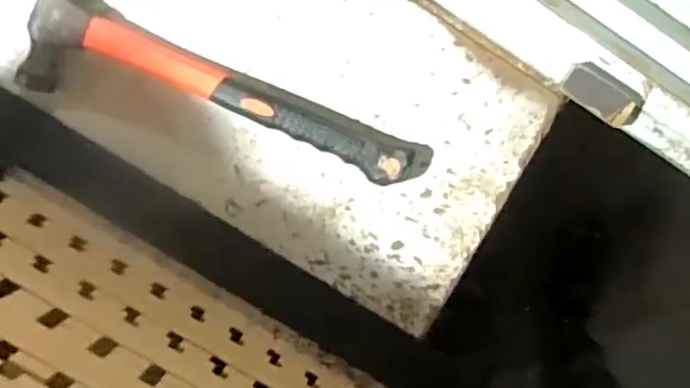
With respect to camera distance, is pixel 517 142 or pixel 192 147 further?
pixel 192 147

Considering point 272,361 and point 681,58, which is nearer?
point 681,58

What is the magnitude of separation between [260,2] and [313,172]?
0.126m

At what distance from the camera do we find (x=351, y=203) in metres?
0.465

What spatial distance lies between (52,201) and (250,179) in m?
0.141

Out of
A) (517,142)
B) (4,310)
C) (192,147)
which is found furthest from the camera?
(192,147)

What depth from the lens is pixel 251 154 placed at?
476mm

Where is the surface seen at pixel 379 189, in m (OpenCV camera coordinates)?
(0.026, -0.003, 0.459)

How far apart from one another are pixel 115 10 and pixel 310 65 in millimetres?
137

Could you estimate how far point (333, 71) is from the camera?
45.8 centimetres

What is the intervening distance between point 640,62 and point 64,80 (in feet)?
1.291

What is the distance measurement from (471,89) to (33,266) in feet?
0.959

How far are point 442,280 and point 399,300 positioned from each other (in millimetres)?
34

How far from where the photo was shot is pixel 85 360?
372 millimetres

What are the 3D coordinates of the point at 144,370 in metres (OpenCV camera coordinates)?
(-0.106, 0.095, 0.387)

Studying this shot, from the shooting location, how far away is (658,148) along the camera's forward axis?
1.355ft

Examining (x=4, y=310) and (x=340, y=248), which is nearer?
(x=4, y=310)

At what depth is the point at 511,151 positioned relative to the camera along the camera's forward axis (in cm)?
44.1

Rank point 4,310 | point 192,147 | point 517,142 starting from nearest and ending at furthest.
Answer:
point 4,310, point 517,142, point 192,147

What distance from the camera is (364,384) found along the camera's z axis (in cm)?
49.0

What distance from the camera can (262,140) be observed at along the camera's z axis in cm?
47.1

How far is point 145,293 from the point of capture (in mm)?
461

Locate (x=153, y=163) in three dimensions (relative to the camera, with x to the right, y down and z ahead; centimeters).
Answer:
(-13.4, -2.4, 49.6)
